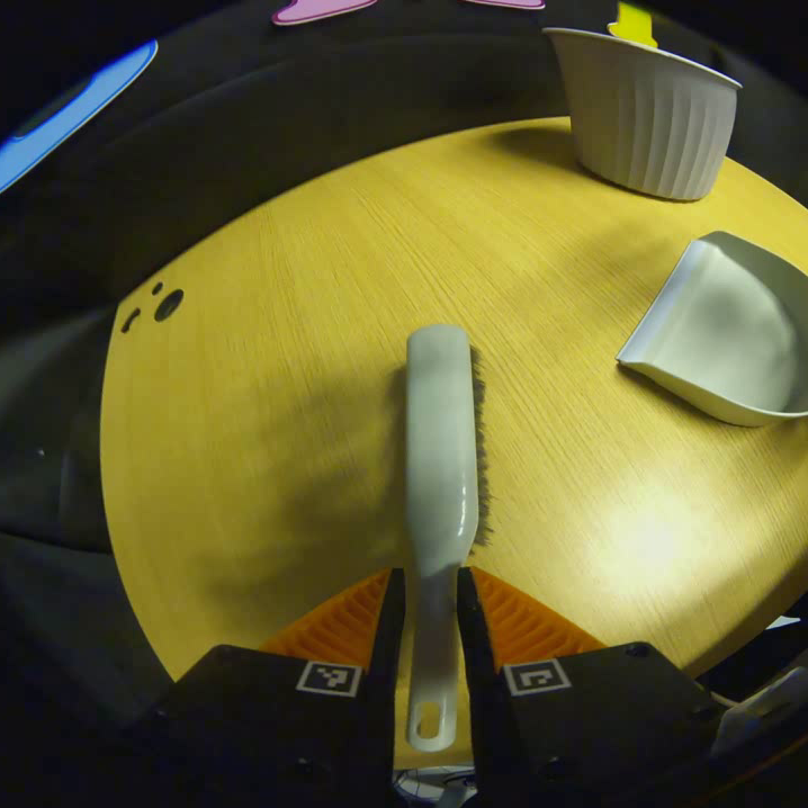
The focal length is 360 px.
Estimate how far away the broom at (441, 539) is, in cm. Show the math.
Actual span ≈ 3.2 cm
Endpoints: (407, 539), (474, 539)
Span in the image = 474 − 407 = 67 px
Depth = focal length × actual span / span in the image = 360 × 3.2 / 67 = 17.2 cm
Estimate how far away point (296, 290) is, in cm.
31.3
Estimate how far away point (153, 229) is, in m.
0.323
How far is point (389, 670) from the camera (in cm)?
7.1
